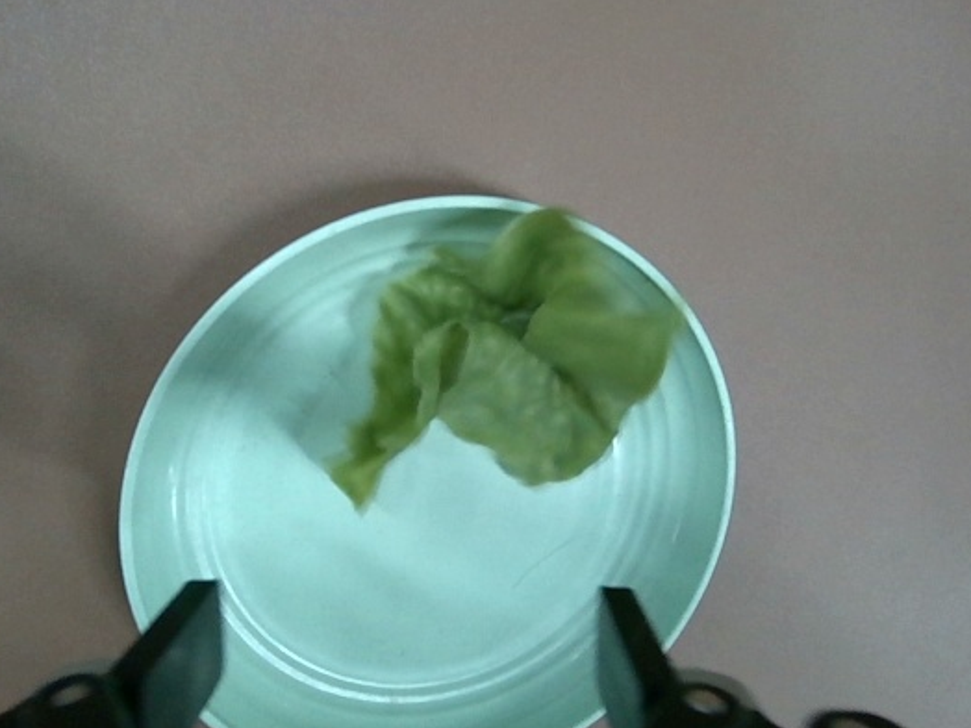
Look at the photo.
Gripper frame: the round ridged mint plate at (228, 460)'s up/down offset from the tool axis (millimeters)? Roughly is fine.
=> 26 up
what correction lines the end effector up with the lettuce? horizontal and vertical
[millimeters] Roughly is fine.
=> 26 to the right, 54 up
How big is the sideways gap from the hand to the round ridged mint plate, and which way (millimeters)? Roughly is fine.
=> 59 to the left
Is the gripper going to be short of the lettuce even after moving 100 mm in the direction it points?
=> No
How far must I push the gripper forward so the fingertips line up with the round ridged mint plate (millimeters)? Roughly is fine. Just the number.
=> 57
